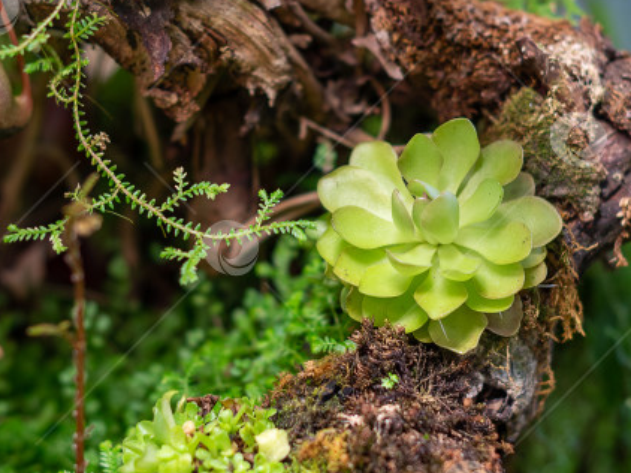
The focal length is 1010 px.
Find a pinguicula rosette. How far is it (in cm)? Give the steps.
Pixel: (437, 235)
Edges: (320, 199), (545, 256)
Size in pixels = sqrt((545 - 320)^2 + (256 - 199)^2) = 232 px
Real size ≈ 6.9 cm
Depth = focal length * real size / size in pixels = 1010 * 6.9 / 232 = 30.0 cm
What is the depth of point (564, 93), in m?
0.320
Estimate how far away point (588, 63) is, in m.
0.329
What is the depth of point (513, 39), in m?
0.329
